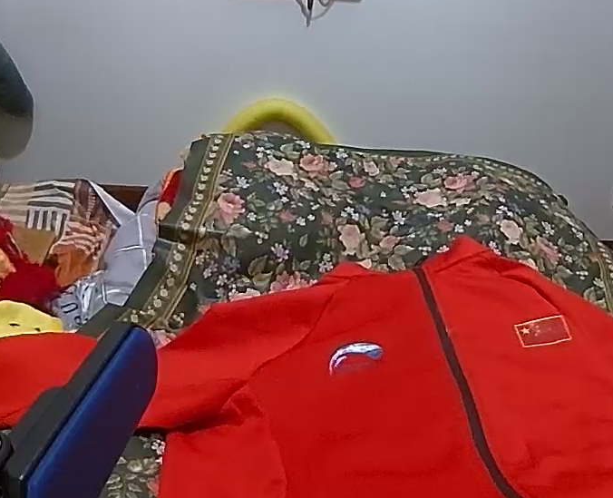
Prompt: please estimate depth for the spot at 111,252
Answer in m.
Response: I'd estimate 0.79 m.

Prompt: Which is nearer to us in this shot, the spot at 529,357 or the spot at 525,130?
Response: The spot at 529,357 is in front.

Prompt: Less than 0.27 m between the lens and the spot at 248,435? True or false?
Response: false

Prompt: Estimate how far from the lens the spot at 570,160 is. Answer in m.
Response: Depth: 1.76 m.

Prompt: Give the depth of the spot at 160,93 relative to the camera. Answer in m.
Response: Its depth is about 1.68 m.

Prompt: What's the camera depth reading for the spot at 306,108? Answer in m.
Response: 1.70 m from the camera.

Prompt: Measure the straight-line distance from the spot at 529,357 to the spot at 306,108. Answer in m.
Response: My estimate is 1.30 m.

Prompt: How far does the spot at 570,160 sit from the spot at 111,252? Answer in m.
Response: Around 1.57 m, point to point.

